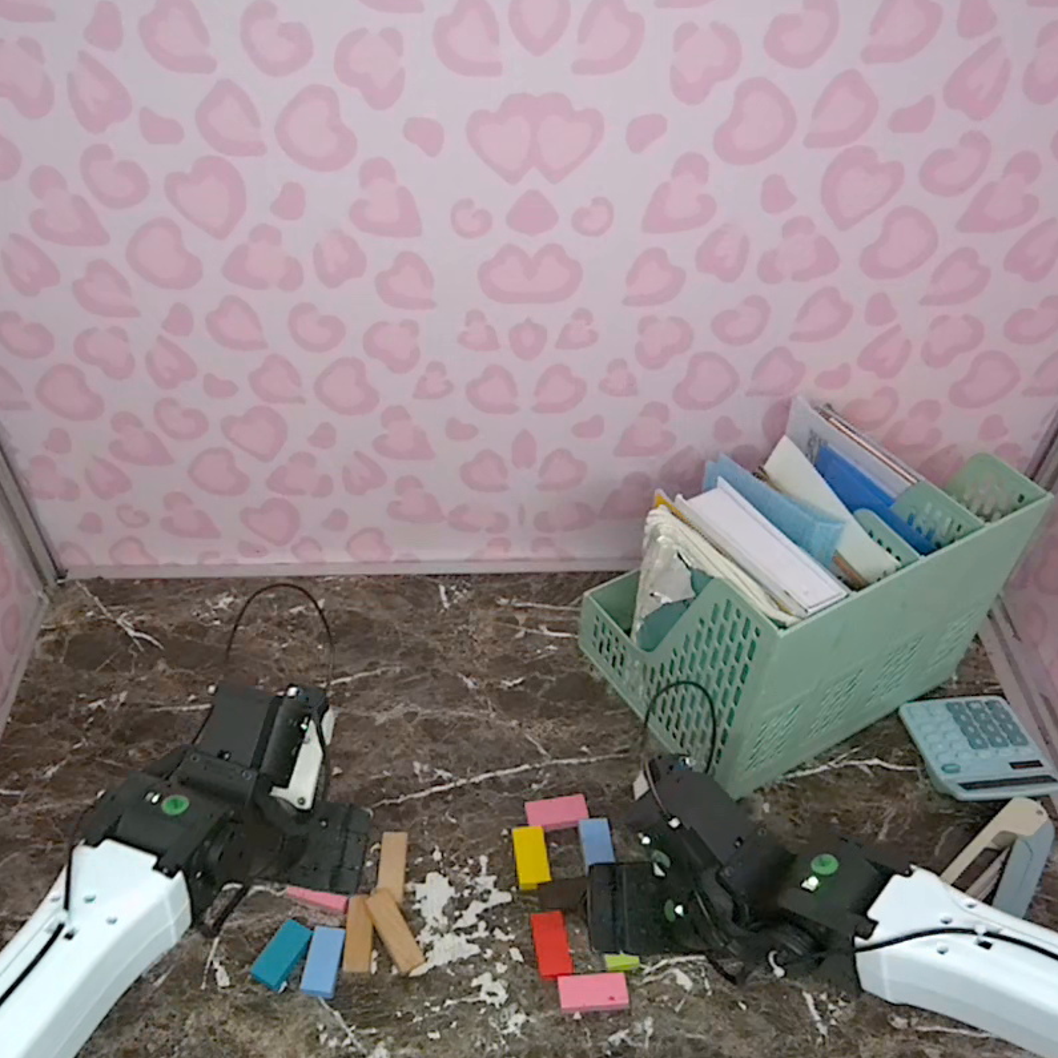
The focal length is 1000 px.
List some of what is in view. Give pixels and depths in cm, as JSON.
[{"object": "yellow block", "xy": [532, 869], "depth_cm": 96.6}, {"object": "red block", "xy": [551, 933], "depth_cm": 92.4}, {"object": "upright wooden block", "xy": [394, 841], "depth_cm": 98.6}, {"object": "blue folder", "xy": [856, 485], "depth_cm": 99.8}, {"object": "green plastic file basket", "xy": [761, 702], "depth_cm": 87.6}, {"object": "white papers stack", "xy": [694, 532], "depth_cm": 89.7}]
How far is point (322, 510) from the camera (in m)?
1.211
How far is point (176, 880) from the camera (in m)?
0.536
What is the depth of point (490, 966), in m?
0.914
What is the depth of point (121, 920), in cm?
50.9
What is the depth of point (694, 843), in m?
0.624
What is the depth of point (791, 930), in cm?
57.2
